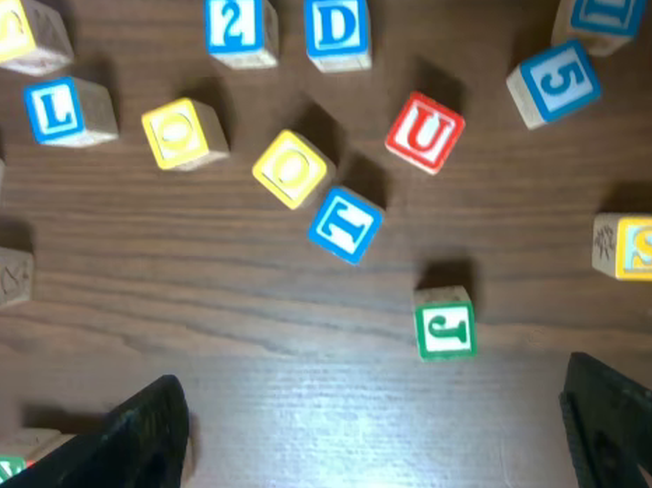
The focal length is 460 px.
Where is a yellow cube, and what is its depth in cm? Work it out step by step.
Position in the image: (183, 129)
Edge pixels: (152, 147), (219, 122)
Size in the image = sqrt((219 - 152)^2 + (147 - 122)^2) = 72 px
Physical size ≈ 3.8 cm
Distance from the camera = focal length * physical size / size in the image = 460 * 3.8 / 72 = 24.3 cm
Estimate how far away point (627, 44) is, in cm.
23.5
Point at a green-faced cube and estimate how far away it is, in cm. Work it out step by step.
Position in the image: (444, 308)
Edge pixels: (415, 326), (475, 320)
Size in the image = sqrt((475 - 415)^2 + (326 - 320)^2) = 60 px
Physical size ≈ 3.1 cm
Distance from the camera = focal length * physical size / size in the image = 460 * 3.1 / 60 = 23.8 cm
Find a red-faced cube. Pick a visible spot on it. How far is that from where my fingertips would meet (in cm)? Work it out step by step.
Where the fingertips would meet: pixel (359, 403), depth ≈ 9.5 cm
Red-faced cube: pixel (428, 126), depth ≈ 22.3 cm
Forward = object depth - fingertip depth = 22.3 - 9.5 = 12.8 cm
Right of the fingertips ≈ 3.3 cm
Down from the fingertips ≈ -8.9 cm
Straight-line distance = sqrt(forward^2 + right^2 + down^2) = sqrt(12.8^2 + 3.3^2 + (-8.9)^2) = 15.9 cm
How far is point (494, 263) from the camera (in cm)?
25.7
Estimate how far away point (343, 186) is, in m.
0.260
